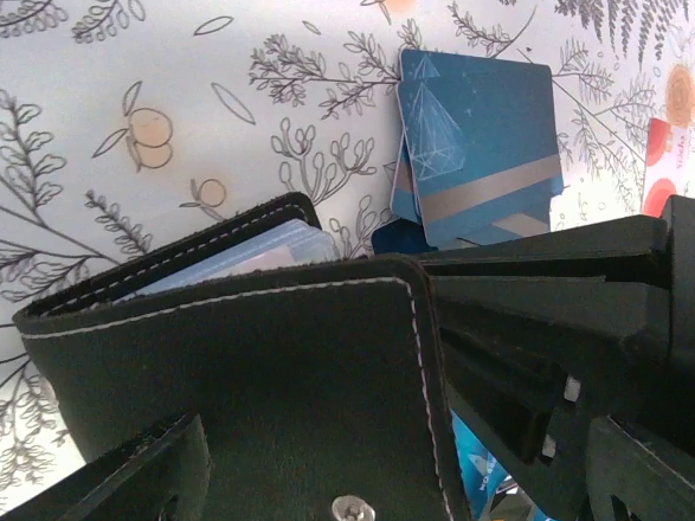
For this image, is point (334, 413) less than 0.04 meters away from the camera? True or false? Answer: False.
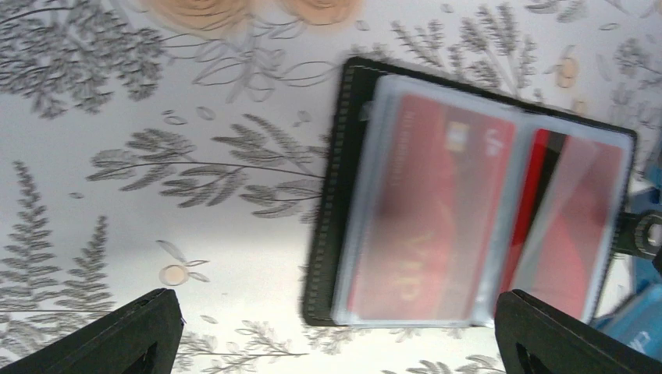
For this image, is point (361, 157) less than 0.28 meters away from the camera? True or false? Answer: True.
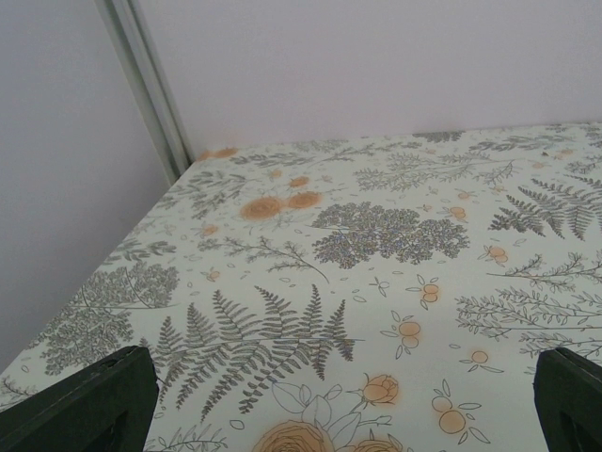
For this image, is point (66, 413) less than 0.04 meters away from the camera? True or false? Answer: False.
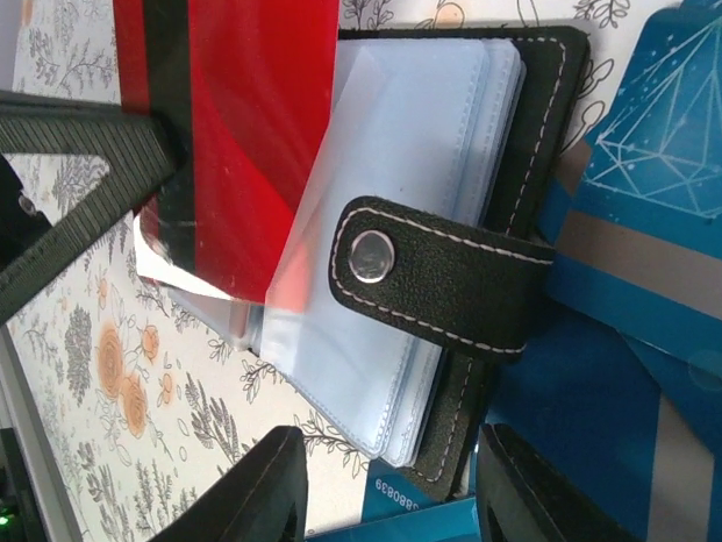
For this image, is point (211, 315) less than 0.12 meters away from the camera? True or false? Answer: False.
